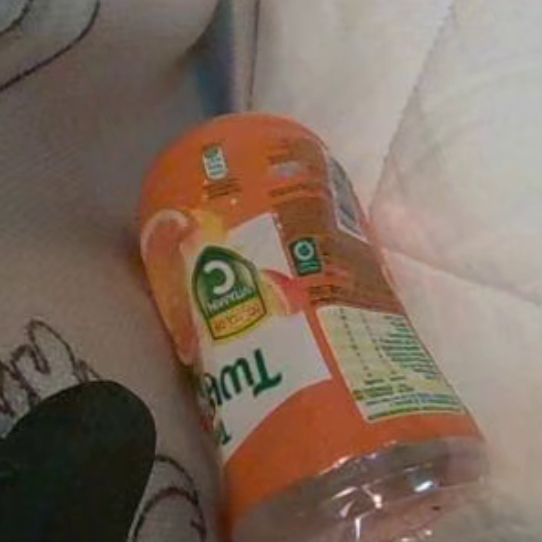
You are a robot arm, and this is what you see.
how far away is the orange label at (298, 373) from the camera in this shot 13 centimetres from the camera.
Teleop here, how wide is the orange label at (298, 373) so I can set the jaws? Something like 4 centimetres.
